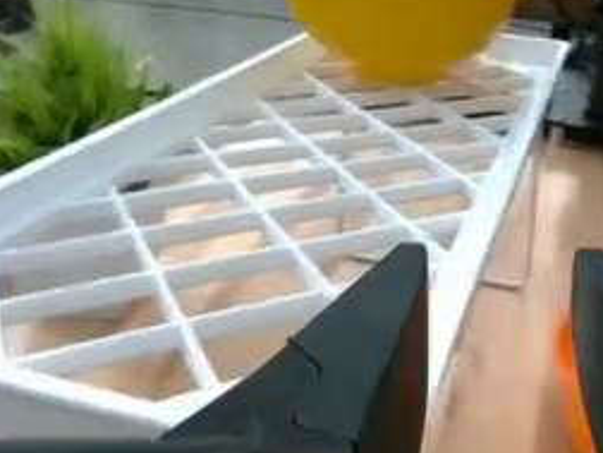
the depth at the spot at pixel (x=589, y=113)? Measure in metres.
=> 0.689 m
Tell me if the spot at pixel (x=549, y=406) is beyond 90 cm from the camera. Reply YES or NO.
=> NO
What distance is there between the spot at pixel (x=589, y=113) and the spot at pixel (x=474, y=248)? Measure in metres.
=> 0.565 m
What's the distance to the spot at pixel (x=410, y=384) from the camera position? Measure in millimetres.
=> 82 mm
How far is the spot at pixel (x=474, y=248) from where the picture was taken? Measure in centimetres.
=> 18.4 cm
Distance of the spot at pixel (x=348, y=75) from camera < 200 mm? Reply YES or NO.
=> NO
